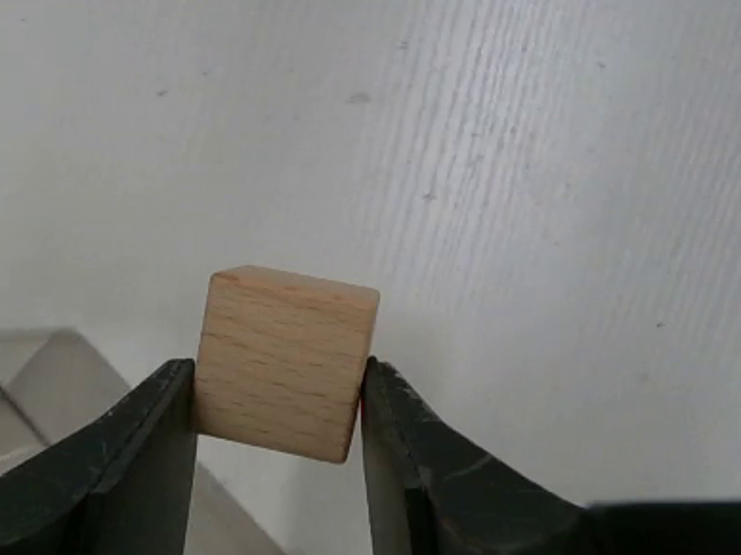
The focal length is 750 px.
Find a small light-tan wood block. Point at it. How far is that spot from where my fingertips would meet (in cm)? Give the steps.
Where the fingertips would meet: pixel (275, 378), depth: about 14.9 cm
Small light-tan wood block: pixel (285, 344), depth: about 13.1 cm
Forward = object depth - fingertip depth = 13.1 - 14.9 = -1.8 cm
Right of the fingertips: about 0.2 cm
Down from the fingertips: about -0.8 cm
Total distance = sqrt(forward^2 + right^2 + down^2) = sqrt((-1.8)^2 + 0.2^2 + (-0.8)^2) = 2.0 cm
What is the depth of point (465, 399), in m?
0.222
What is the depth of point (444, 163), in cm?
22.4
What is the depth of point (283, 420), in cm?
13.2
